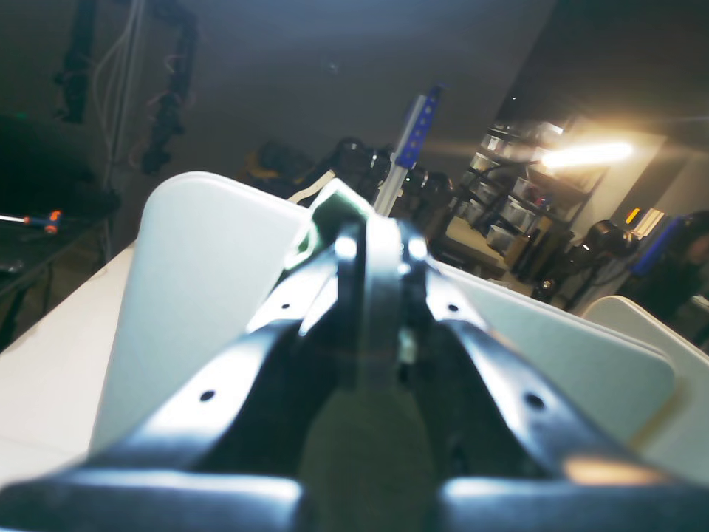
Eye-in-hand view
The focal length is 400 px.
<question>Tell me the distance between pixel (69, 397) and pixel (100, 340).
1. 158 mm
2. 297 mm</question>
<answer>1</answer>
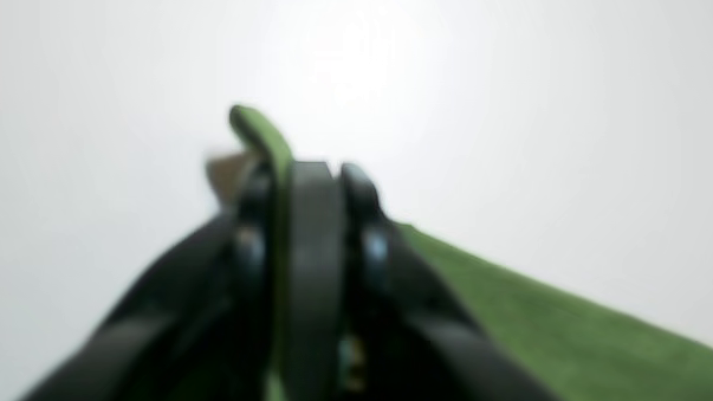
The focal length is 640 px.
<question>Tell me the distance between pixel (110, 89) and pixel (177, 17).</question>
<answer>19 mm</answer>
